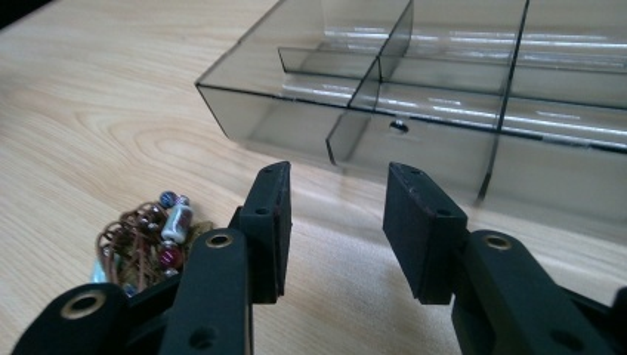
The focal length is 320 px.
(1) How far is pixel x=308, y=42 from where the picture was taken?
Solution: roughly 21.6 cm
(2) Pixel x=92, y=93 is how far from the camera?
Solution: roughly 25.7 cm
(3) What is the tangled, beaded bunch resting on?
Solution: The wood-grain surface
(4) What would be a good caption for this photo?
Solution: A black gripper hovers near a clear divided organizer and a beaded tangle on a light wood surface.
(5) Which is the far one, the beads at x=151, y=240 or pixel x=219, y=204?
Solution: pixel x=219, y=204
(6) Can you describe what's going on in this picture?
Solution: Two black gripper fingers reach in over a pale wood-grain surface, with an open gap between them. Ahead of them is a see-through, smoky plastic organizer split into sections. Off to the left lies a small tangled bunch of brown cord or wire with shiny beads.
